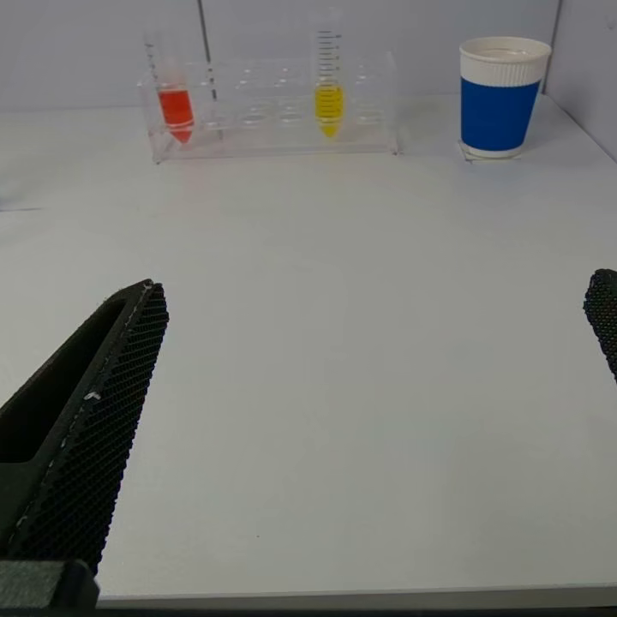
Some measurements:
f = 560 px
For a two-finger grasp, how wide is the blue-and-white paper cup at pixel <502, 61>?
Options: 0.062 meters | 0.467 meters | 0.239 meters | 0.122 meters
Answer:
0.062 meters
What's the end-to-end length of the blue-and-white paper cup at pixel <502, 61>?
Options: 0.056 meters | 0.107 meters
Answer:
0.107 meters
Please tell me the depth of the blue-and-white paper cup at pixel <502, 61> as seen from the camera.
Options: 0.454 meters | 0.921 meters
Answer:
0.454 meters
